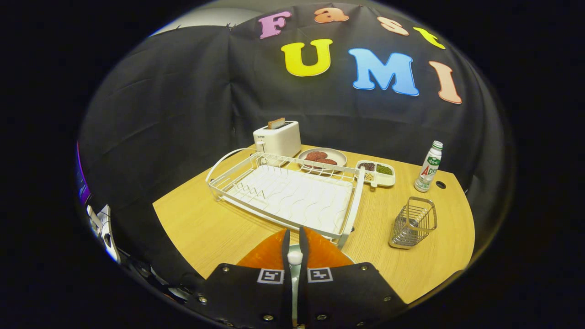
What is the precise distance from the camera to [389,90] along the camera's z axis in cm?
52.1

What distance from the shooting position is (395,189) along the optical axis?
1.372ft

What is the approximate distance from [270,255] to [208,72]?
106.9cm

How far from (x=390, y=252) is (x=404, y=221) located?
0.273ft

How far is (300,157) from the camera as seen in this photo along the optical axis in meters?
0.62

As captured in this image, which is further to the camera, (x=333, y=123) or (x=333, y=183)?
(x=333, y=123)

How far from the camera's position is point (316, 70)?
0.61 m

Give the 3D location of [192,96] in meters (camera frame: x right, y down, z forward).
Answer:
(-0.609, -0.493, 0.605)

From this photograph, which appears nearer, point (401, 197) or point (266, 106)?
point (401, 197)

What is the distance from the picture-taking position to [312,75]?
2.083 ft

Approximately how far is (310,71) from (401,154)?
0.70 m

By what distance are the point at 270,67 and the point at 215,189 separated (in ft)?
2.71

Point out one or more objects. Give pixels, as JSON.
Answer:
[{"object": "white spoon", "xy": [295, 258]}]

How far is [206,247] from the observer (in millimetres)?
259

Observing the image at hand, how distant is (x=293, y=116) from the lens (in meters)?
0.81

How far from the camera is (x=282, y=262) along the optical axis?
81 mm

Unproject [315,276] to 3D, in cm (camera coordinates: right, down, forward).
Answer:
(1.0, 6.5, 6.0)

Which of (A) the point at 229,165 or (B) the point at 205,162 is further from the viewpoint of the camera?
(B) the point at 205,162
